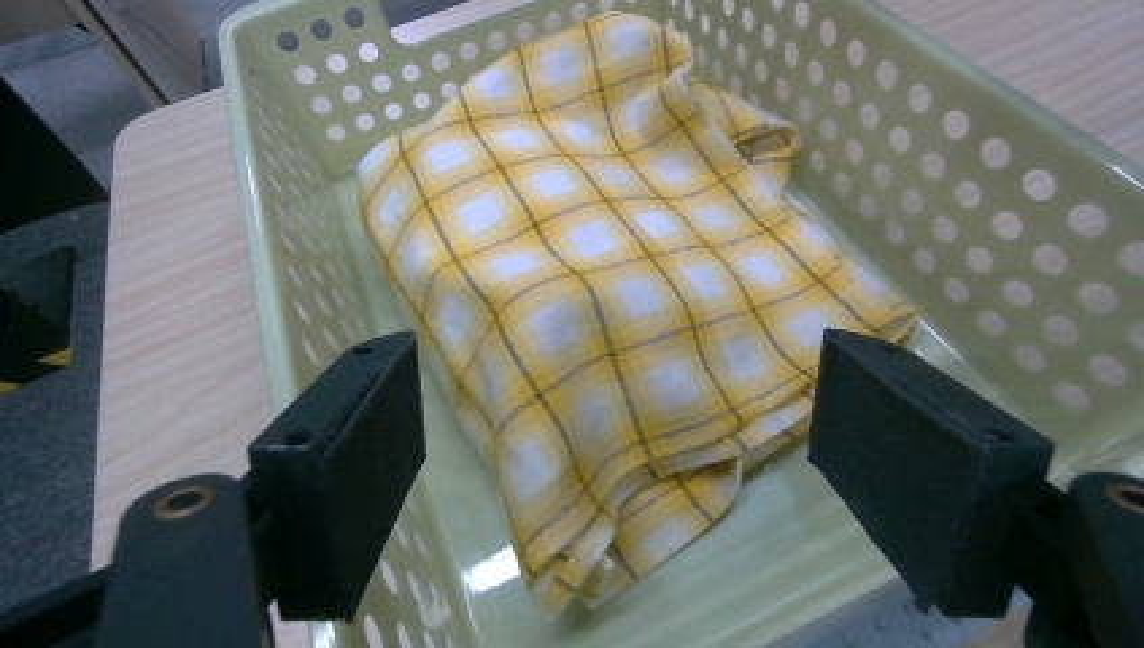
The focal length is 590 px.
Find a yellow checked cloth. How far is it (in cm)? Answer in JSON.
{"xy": [621, 290], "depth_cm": 18.2}
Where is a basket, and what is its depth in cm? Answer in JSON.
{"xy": [967, 195], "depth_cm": 18.0}
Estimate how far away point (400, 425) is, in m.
0.091
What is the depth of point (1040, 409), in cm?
18.1
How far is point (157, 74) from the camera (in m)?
1.391
